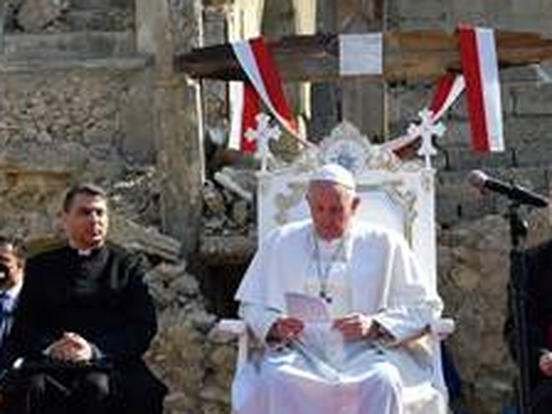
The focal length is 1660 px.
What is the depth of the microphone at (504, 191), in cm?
685.9
